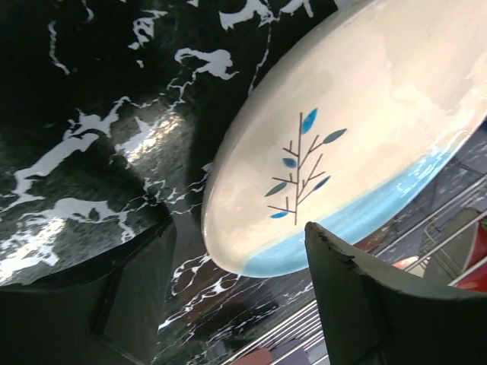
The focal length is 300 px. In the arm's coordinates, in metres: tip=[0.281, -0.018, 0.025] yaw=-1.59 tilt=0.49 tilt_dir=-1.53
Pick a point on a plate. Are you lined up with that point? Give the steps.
Plate: pixel (361, 114)
Where the gripper would land: (234, 212)
Gap right in the picture ≈ 0.069 m
Gap up in the picture ≈ 0.040 m
Picture right, in the arm's axes = (cos(yaw), sin(yaw)) = (cos(-1.59), sin(-1.59)) = (-0.019, -1.000)
Picture up, in the arm's axes = (-sin(yaw), cos(yaw)) = (1.000, -0.019)
Move = gap right × picture right + gap up × picture up = 0.069 × (-0.019, -1.000) + 0.040 × (1.000, -0.019) = (0.039, -0.070) m
Goal = tip + move = (0.281, -0.018) + (0.039, -0.070) = (0.320, -0.088) m
Length of the move = √(0.039² + (-0.070)²) = 0.080 m
Lined up (within 0.02 m)? 0.080 ≥ 0.02, so no
